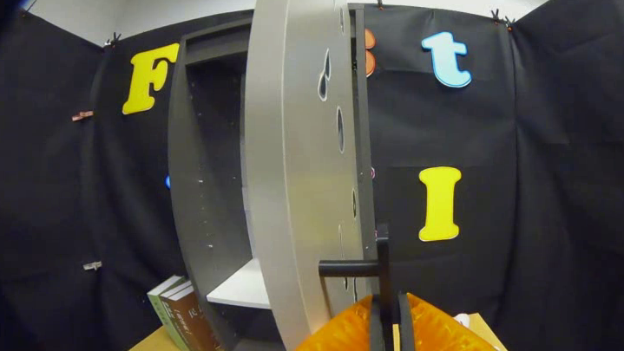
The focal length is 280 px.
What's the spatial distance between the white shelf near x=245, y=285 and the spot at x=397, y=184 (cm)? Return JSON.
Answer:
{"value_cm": 64.3}
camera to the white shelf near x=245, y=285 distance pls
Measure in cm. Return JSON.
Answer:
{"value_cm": 58.2}
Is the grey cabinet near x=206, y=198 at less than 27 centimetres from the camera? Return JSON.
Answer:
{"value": false}
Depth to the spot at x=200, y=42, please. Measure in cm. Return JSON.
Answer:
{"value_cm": 49.8}
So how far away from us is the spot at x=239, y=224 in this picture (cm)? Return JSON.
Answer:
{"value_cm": 72.6}
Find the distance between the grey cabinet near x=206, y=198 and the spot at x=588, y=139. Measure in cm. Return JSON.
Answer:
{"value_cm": 103.4}
